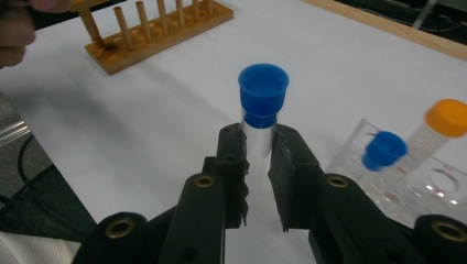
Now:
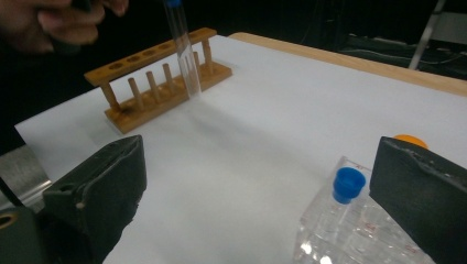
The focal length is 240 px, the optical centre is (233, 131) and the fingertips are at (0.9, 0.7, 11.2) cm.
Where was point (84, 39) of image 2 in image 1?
out of view
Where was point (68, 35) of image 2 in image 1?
out of view
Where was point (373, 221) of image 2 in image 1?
[393, 190]
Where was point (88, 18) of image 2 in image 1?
out of view
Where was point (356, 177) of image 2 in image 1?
[394, 142]
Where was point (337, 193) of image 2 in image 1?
[370, 158]
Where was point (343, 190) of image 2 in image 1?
[377, 156]
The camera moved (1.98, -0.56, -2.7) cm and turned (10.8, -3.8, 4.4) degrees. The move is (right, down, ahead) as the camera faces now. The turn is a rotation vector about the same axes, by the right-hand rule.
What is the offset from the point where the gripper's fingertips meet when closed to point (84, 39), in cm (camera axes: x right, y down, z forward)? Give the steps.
Match in image 1: out of view, so can't triangulate
Depth by eye ≈ 22.0 cm
Right of the camera ≈ -13.8 cm
Down from the camera ≈ -8.6 cm
Offset = (right, down, depth) - fingertips = (-13.8, -8.6, 22.0) - (0.9, 0.7, 11.2) = (-14.7, -9.3, 10.8) cm
Would the fingertips close on that exact spot? no
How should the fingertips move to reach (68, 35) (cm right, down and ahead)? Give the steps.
Match in image 1: out of view, so can't triangulate
Depth by eye ≈ 21.1 cm
Right of the camera = (x - centre x) × depth / focal length = (68 - 233) × 21.1 / 240 = -14.5 cm
Down from the camera = (y - centre y) × depth / focal length = (35 - 131) × 21.1 / 240 = -8.4 cm
Offset = (right, down, depth) - fingertips = (-14.5, -8.4, 21.1) - (0.9, 0.7, 11.2) = (-15.4, -9.1, 9.9) cm
Would the fingertips close on that exact spot? no
